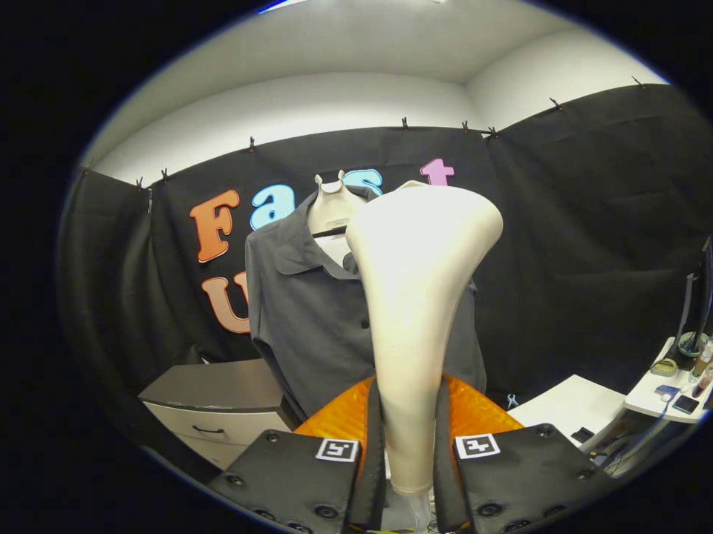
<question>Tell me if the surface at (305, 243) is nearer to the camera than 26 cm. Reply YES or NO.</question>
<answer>NO</answer>
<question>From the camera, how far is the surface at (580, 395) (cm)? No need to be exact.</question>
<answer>Looks like 49 cm.</answer>
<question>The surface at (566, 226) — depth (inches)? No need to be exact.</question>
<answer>32 in from the camera.</answer>
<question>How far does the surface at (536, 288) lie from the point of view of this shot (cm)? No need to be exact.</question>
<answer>102 cm.</answer>
